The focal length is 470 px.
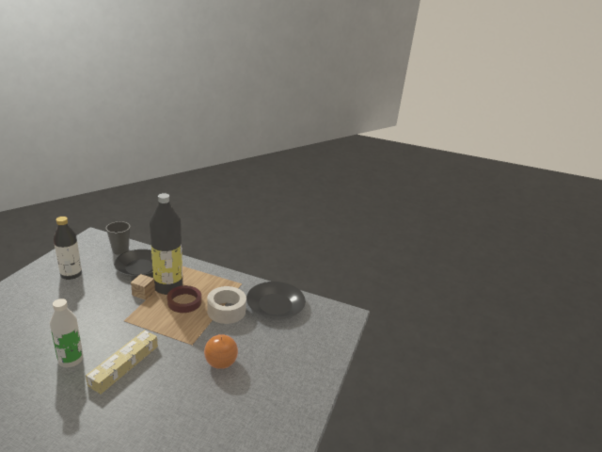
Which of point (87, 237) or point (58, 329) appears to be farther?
point (87, 237)

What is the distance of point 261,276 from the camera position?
2.944 metres

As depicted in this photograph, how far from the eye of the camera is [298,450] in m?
1.007

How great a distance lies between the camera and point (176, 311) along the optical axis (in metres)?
1.349

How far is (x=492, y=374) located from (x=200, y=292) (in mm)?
1687

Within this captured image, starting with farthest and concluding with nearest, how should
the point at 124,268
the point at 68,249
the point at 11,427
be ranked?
the point at 124,268, the point at 68,249, the point at 11,427

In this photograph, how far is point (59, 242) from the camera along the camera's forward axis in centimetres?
137.2

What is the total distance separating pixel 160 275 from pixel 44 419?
49.0cm

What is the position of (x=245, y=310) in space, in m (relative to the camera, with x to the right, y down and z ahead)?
(-0.163, 0.245, 1.363)

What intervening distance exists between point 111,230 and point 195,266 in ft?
1.044

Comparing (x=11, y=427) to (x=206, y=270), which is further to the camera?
(x=206, y=270)

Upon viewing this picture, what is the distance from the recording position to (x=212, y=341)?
1.163 meters

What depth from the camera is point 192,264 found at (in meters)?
1.574

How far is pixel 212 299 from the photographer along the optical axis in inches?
52.77

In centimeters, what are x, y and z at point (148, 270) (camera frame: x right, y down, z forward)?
(-49.7, 14.6, 151.1)

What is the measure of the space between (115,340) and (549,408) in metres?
2.003

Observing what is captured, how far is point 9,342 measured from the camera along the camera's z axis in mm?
1187
